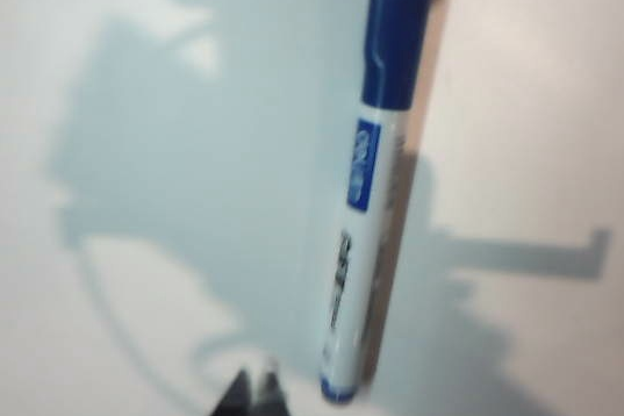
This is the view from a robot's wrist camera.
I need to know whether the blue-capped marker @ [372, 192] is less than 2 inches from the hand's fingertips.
nope
